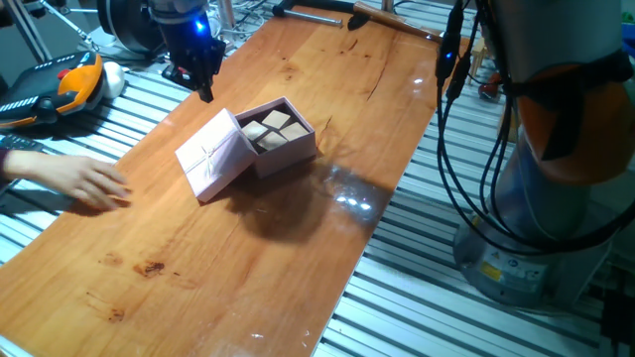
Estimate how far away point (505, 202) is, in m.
0.683
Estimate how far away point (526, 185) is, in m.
0.668
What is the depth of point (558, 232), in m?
0.651
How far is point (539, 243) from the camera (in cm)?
66.8
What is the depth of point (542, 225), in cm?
65.4
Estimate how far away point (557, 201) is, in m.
0.652
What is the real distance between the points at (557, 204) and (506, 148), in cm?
11.3
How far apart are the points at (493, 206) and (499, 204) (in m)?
0.012
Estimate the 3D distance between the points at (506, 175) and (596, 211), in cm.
13.3
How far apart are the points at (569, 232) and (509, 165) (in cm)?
12.5
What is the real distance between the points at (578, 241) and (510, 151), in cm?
16.2
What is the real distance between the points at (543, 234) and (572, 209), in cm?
5.3
